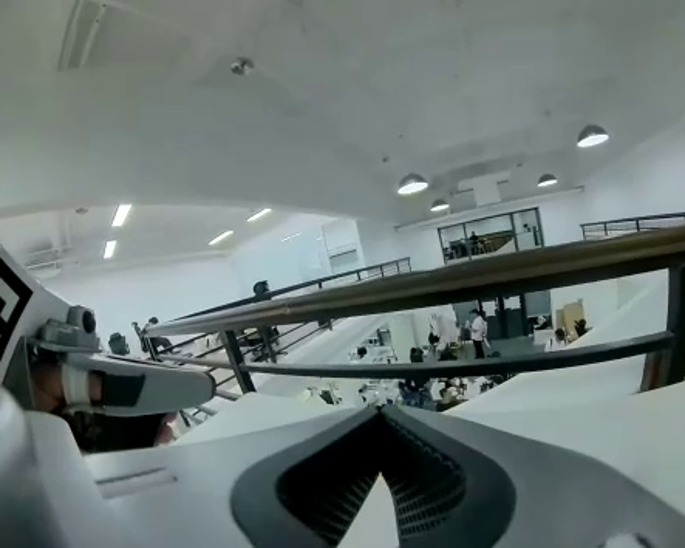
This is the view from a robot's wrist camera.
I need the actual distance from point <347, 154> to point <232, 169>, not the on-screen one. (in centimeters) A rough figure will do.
234 cm
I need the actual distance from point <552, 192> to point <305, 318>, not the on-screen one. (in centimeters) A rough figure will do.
750 cm
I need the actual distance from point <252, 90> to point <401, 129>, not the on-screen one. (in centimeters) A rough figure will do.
254 cm
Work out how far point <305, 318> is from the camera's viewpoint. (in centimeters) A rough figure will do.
65 cm
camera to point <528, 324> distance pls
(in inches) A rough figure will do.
245 in
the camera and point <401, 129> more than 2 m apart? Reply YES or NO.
YES
